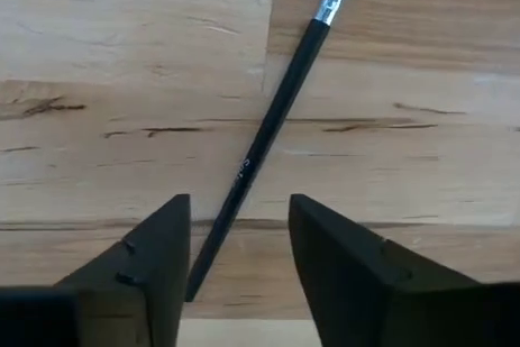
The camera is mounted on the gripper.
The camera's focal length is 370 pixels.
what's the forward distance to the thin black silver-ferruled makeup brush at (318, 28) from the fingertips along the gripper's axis I'd say 0.8 in.
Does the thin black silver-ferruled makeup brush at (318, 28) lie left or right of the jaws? The thin black silver-ferruled makeup brush at (318, 28)? right.
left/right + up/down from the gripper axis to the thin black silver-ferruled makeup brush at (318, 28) It's 0.9 in right and 2.0 in up in the gripper's frame.
